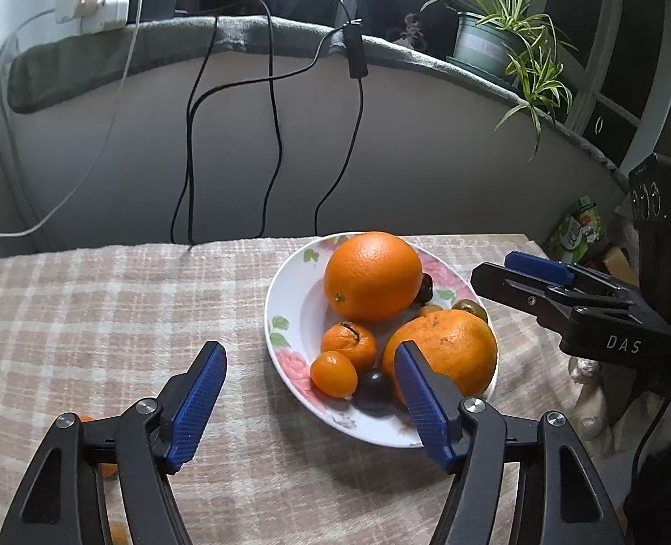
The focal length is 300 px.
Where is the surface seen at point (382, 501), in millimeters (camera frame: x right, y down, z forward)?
(32, 141, 146)

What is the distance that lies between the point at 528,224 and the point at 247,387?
0.724 metres

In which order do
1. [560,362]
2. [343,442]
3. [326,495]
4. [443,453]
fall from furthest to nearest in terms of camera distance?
[560,362] → [343,442] → [326,495] → [443,453]

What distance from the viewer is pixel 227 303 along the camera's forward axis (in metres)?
0.221

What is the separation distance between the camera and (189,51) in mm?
226

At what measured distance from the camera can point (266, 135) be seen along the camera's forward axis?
1.107 ft

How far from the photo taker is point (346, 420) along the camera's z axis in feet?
0.496

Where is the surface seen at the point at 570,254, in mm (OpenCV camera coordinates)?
(650, -44, 642)

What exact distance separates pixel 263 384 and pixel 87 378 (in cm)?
12.7

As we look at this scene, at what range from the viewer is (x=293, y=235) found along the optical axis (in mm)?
464

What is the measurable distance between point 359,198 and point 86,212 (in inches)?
16.30

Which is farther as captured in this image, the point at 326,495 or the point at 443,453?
the point at 326,495

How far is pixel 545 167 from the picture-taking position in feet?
1.632

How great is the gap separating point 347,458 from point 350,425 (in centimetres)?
3.6

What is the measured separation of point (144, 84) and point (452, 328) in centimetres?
37.5

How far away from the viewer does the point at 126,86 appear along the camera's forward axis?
8.99 inches

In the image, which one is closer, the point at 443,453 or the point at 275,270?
the point at 443,453

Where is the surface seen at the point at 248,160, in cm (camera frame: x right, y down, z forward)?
(-11.0, -14.3, 35.5)

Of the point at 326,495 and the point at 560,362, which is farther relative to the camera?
the point at 560,362

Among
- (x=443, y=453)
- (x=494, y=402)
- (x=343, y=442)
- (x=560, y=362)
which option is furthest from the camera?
(x=560, y=362)

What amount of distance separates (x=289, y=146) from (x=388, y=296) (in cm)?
25.7

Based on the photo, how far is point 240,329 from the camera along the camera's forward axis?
208mm

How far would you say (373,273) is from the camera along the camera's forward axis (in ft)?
0.626
